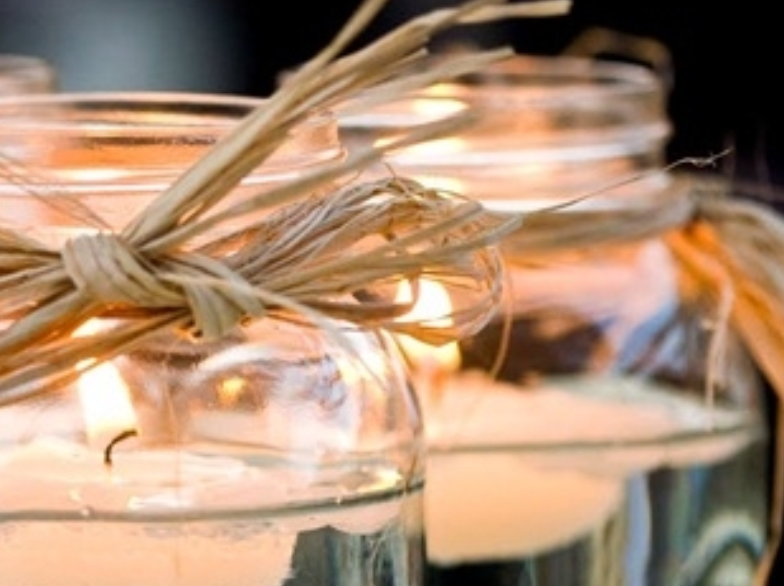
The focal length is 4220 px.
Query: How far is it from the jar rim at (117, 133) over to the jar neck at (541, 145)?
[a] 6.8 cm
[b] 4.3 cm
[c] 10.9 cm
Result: c
